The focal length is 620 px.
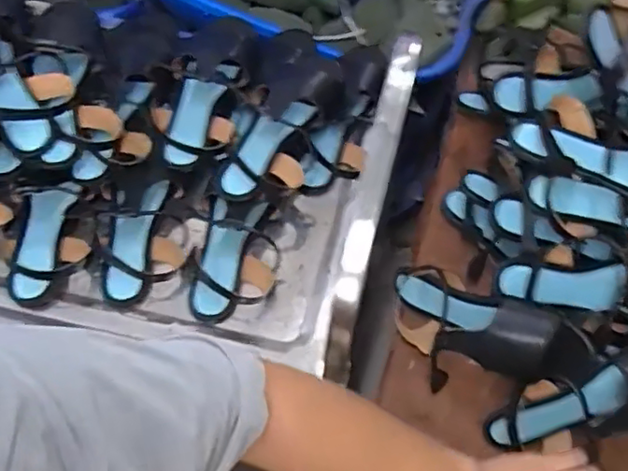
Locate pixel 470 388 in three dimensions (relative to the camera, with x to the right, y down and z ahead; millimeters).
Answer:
(174, 170, 678)

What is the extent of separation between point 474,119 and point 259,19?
0.36m

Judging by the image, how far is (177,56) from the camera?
31.18 inches

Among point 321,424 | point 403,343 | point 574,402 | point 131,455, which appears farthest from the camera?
point 403,343

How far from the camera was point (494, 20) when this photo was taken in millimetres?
910

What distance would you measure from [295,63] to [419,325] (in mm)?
361

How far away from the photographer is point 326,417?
1.534ft

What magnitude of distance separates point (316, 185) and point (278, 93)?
0.395 ft

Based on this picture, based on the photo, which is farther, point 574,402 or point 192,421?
point 574,402

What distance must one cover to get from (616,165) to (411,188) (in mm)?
753

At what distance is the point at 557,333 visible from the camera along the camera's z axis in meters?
0.59

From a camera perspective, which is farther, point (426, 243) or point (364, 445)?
point (426, 243)

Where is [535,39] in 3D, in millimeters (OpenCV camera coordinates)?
(276, -243, 755)

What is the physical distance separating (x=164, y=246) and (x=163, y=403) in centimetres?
41.0

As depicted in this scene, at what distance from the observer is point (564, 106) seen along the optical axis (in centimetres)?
68.0

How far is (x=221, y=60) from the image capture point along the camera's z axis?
2.537 feet

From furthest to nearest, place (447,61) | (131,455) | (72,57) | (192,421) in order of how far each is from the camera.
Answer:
(447,61), (72,57), (192,421), (131,455)

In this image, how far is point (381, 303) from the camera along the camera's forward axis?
1.33 metres

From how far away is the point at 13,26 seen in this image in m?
0.70

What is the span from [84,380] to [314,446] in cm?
21.6

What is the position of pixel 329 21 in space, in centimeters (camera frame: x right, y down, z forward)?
(2.5, -34.4, 99.7)

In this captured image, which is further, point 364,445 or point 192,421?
point 364,445

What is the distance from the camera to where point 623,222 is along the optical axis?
0.64 m
